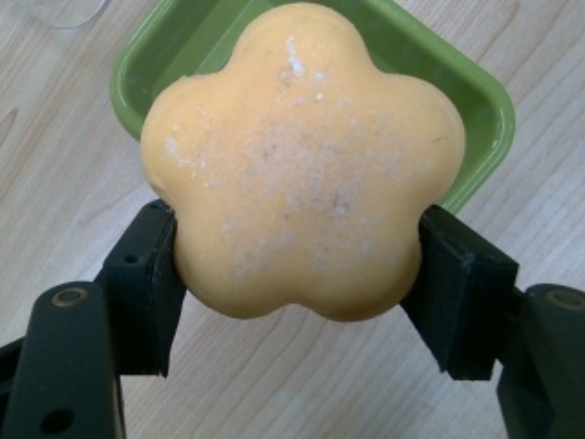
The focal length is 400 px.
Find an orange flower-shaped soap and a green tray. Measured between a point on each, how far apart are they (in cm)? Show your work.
Orange flower-shaped soap: at (304, 145), depth ≈ 7.6 cm
Green tray: at (180, 46), depth ≈ 15.5 cm
Difference across the image ≈ 6.5 cm
Depth difference = 15.5 − 7.6 = 7.9 cm
Straight-line distance = √(difference across the image² + depth difference²) = √(6.5² + 7.9²) = 10.2 cm
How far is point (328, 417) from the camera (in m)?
0.175
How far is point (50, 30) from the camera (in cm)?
18.0
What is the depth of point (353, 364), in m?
0.173
